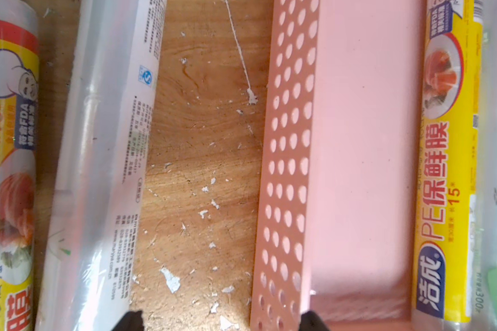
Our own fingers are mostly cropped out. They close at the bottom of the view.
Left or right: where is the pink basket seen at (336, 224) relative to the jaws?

That's right.

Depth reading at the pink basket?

Looks like 24.0 centimetres.

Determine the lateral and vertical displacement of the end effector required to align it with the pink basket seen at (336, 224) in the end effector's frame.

Move the gripper 10.1 centimetres to the right and 6.4 centimetres down.

